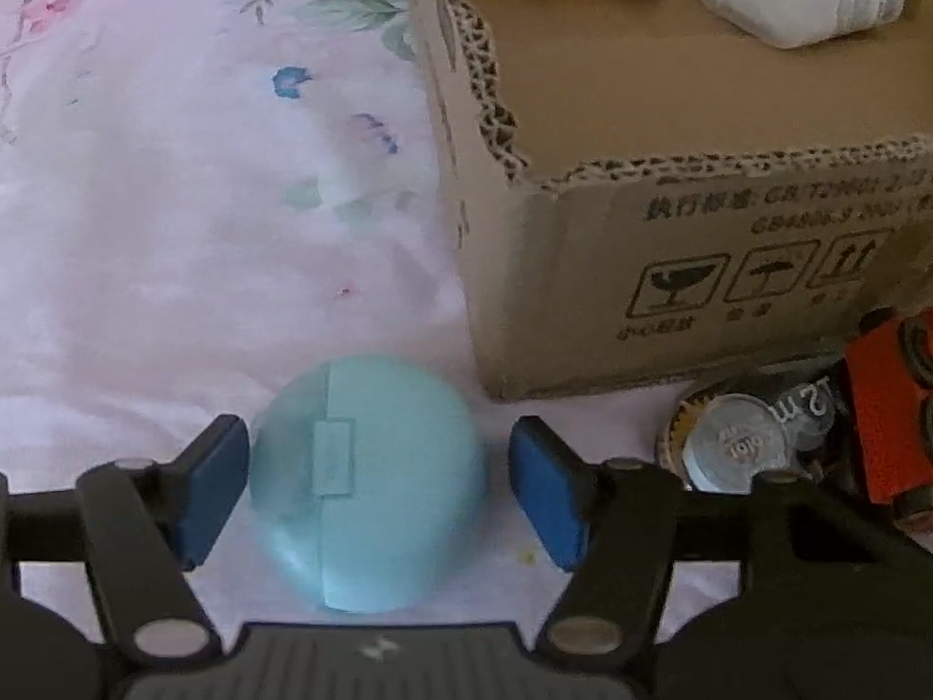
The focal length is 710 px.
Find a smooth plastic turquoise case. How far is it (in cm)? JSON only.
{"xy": [373, 481], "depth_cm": 13.3}
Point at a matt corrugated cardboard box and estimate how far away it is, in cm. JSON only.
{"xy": [813, 235], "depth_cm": 12.7}
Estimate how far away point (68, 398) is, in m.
0.170
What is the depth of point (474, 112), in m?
0.127
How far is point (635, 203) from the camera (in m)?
0.113
